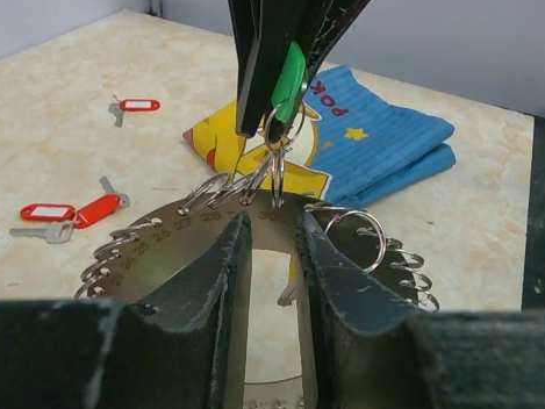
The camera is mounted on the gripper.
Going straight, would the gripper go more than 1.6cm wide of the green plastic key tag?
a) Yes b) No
a)
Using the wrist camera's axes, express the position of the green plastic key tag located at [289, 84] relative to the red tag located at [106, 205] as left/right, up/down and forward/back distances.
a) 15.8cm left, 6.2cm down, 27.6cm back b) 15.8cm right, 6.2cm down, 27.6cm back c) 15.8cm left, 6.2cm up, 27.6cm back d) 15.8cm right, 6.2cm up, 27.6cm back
d)
